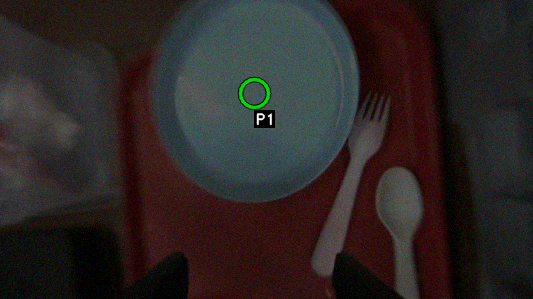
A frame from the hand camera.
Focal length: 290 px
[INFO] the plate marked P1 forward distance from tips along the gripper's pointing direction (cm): 19.3
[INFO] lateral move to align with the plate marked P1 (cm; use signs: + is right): -0.6
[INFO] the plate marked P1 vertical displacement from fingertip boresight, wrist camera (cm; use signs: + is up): +1.6
